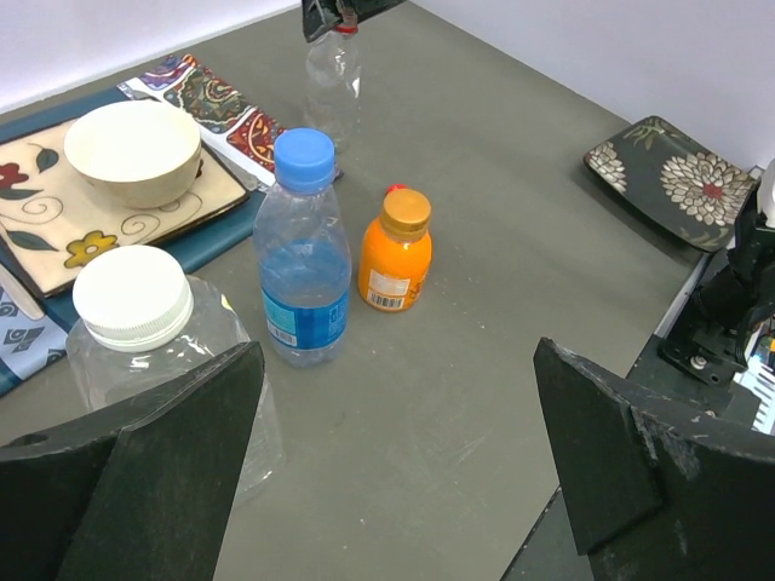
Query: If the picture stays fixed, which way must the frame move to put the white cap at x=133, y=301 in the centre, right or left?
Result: left
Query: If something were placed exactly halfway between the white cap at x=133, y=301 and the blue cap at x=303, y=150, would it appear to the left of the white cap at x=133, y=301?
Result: no
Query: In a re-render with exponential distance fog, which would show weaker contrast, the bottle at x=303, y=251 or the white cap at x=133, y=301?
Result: the bottle
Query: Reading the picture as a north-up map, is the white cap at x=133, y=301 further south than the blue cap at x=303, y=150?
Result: yes
